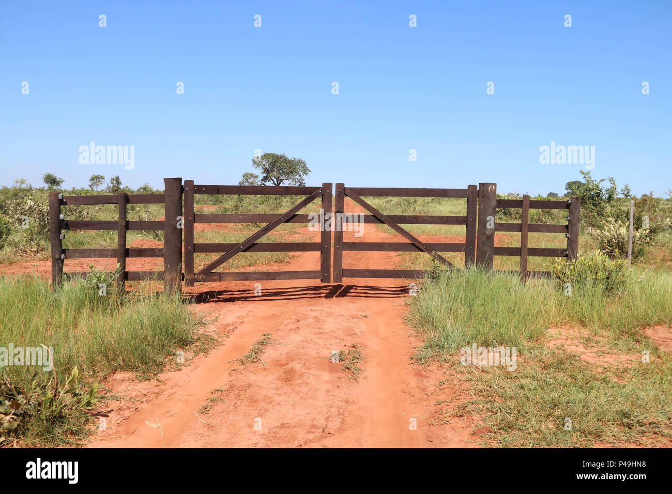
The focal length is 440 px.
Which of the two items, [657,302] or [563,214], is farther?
[563,214]

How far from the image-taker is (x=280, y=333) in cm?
665

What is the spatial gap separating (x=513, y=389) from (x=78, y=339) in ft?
16.3

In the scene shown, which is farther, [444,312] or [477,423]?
[444,312]

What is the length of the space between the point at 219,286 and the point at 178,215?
7.66 ft

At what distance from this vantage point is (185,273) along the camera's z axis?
8648 millimetres

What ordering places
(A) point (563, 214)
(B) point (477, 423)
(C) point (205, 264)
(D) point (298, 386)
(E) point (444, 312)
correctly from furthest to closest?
(A) point (563, 214) > (C) point (205, 264) > (E) point (444, 312) > (D) point (298, 386) > (B) point (477, 423)

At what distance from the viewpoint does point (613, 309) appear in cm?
680

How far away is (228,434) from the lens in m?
3.88

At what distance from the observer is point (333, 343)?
6.29 m

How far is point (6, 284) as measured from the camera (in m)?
6.39

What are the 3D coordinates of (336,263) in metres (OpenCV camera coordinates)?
(0.01, 0.35, 9.28)

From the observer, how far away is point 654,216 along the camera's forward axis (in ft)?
53.2

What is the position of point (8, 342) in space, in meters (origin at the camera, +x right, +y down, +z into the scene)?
(-3.57, 1.04, 4.75)

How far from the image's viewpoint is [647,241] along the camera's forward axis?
1509 centimetres

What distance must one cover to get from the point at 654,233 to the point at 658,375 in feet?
44.5

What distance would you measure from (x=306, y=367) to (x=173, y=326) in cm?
200

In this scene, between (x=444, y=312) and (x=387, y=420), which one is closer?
(x=387, y=420)

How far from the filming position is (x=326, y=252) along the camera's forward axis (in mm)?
9188

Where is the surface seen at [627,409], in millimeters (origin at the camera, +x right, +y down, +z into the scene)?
(2615, 1460, 3910)

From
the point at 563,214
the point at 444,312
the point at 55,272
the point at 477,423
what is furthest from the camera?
the point at 563,214

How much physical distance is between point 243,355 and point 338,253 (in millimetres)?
3936

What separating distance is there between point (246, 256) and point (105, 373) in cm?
862
